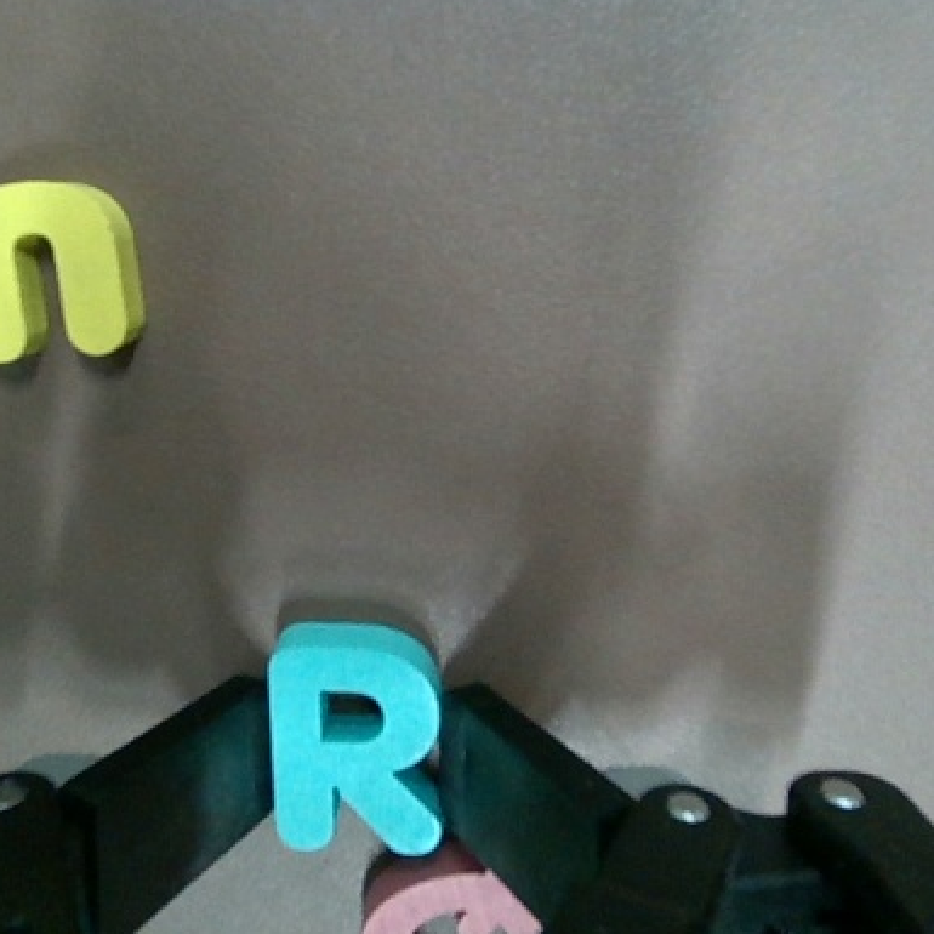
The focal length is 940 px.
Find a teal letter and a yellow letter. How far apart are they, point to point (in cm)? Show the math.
Teal letter: pixel (331, 755), depth ≈ 13.6 cm
Yellow letter: pixel (8, 221), depth ≈ 12.7 cm
Gap in the image plane ≈ 8.7 cm
Depth gap = 13.6 − 12.7 = 0.9 cm
Distance = √(gap in the image plane² + depth gap²) = √(8.7² + 0.9²) = 8.7 cm
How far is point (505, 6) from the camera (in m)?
0.125
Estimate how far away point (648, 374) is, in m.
0.133
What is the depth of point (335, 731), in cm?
13.8
